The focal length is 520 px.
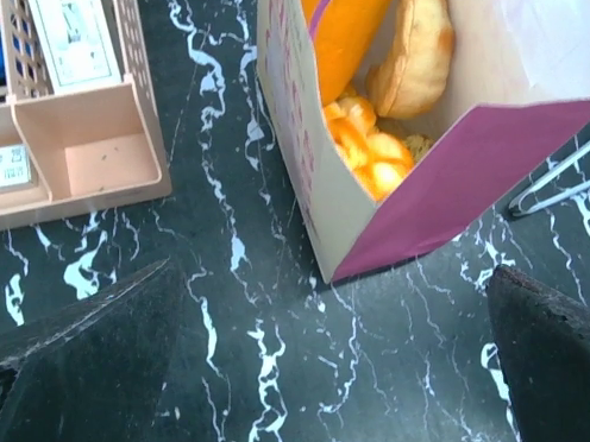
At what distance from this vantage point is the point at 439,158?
0.210 meters

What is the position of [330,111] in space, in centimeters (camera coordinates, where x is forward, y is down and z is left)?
(36.7, -7.9, -2.6)

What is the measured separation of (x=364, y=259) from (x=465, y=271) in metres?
0.137

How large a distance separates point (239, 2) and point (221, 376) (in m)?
0.338

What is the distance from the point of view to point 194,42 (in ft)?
1.571

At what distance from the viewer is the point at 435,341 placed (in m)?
0.429

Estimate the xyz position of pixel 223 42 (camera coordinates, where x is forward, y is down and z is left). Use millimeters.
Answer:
(480, -166, 66)

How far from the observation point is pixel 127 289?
11.7 cm

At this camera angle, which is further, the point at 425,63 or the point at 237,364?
the point at 237,364

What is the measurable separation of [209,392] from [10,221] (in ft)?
0.677

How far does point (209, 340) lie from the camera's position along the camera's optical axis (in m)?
0.426

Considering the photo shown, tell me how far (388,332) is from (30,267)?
29.7 centimetres

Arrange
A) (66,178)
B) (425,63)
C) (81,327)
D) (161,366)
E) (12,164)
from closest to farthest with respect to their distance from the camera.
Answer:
1. (81,327)
2. (161,366)
3. (425,63)
4. (12,164)
5. (66,178)

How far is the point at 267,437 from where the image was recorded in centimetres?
41.2

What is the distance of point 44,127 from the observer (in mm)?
406

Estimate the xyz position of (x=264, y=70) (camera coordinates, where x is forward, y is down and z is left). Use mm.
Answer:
(407, -119, 23)

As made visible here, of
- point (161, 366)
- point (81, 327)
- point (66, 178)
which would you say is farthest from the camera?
point (66, 178)

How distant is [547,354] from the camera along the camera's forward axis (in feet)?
0.327

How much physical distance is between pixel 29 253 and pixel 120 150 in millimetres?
111

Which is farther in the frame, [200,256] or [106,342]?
[200,256]

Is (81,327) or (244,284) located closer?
(81,327)

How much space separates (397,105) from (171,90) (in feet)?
0.731

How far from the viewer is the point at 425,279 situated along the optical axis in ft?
1.442
